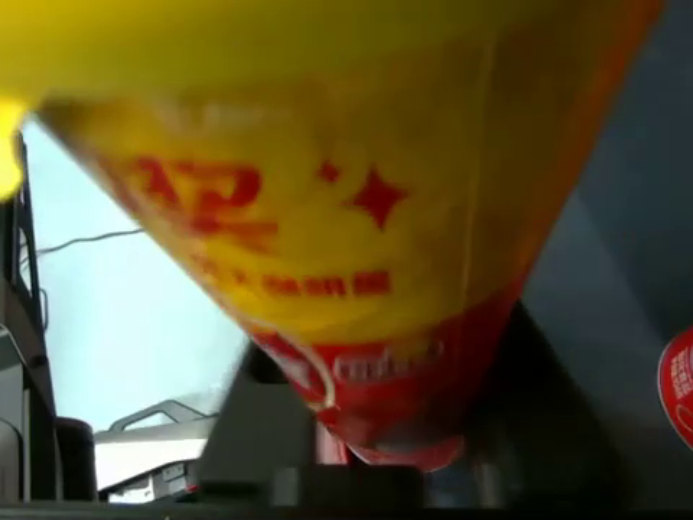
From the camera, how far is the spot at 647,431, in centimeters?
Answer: About 18.7 cm.
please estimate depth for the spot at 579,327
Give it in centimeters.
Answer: About 21.1 cm.
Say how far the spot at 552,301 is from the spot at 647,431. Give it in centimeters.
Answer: About 6.3 cm.
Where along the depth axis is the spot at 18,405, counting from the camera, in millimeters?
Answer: About 356 mm.
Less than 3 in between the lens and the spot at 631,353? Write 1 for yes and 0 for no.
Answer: 0
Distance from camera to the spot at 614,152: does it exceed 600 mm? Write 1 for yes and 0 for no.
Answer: 0
